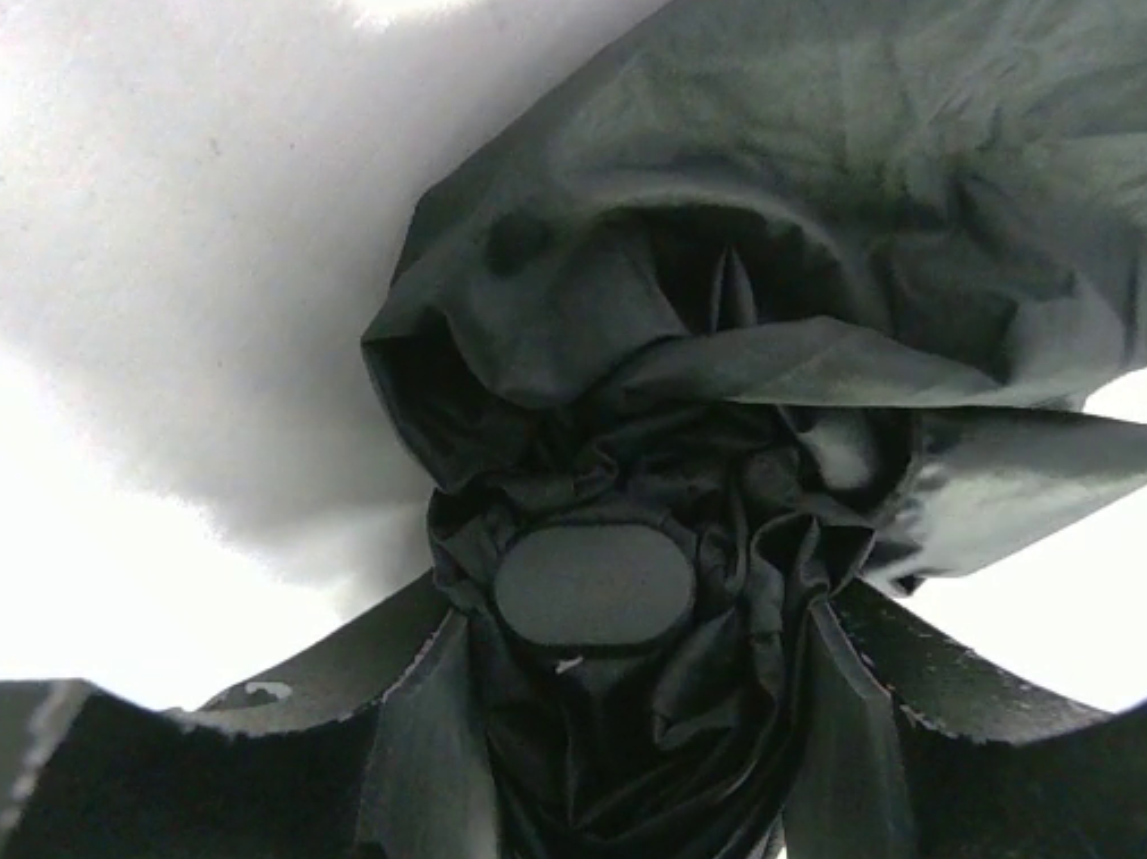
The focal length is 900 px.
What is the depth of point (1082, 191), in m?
0.130
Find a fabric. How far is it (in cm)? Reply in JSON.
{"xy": [833, 180], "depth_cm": 12.1}
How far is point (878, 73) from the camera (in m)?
0.115
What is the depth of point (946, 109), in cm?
12.2
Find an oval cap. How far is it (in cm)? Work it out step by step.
Pixel: (590, 583)
Opposite edges: (493, 585), (692, 585)
Apparent span = 692 - 493 = 199 px
True span: about 2.3 cm
Depth = focal length * true span / apparent span = 900 * 2.3 / 199 = 10.4 cm
